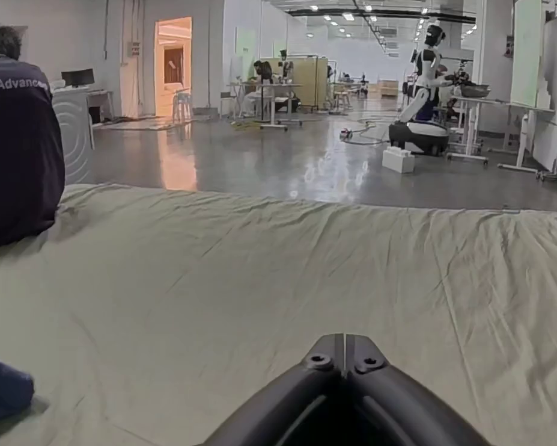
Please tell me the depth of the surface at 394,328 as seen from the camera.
approximately 47.1 cm
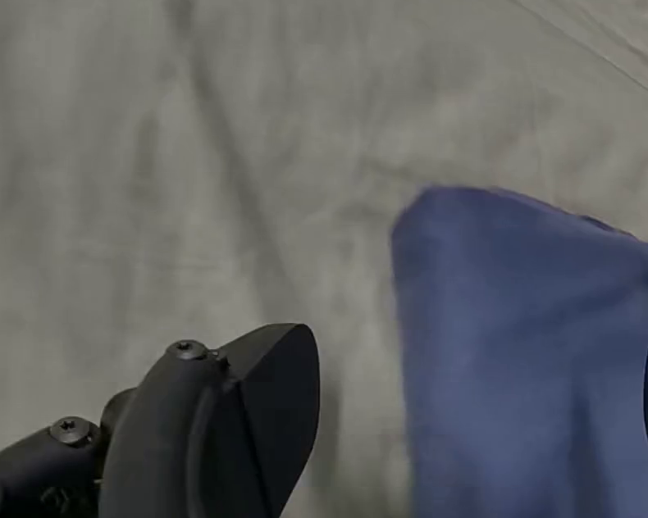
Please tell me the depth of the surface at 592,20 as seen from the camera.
approximately 33.8 cm
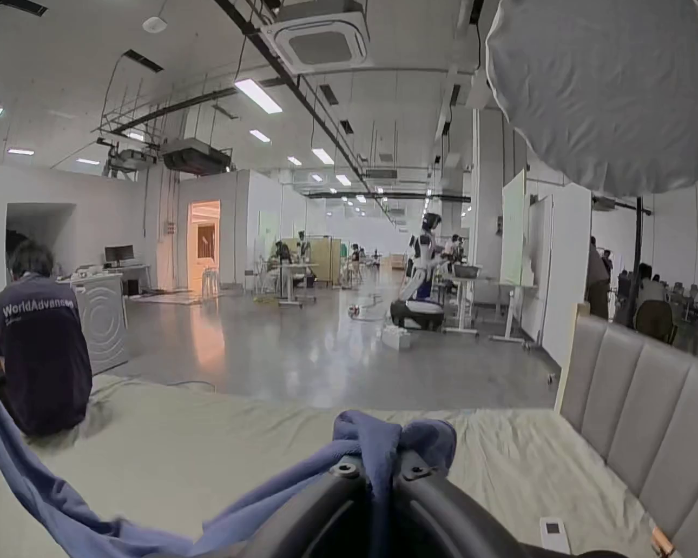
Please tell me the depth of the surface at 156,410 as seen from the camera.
approximately 87.3 cm
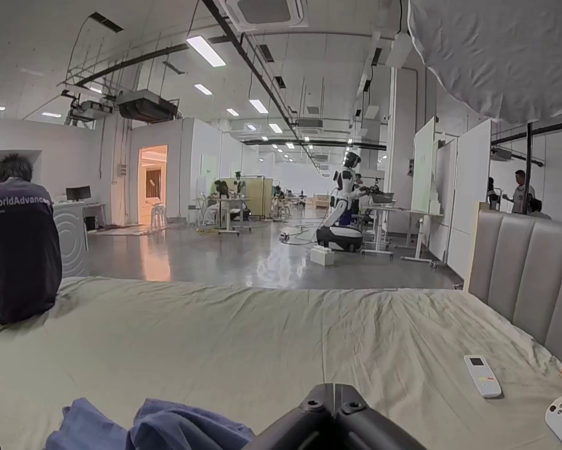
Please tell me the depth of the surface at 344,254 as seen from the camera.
approximately 387.1 cm
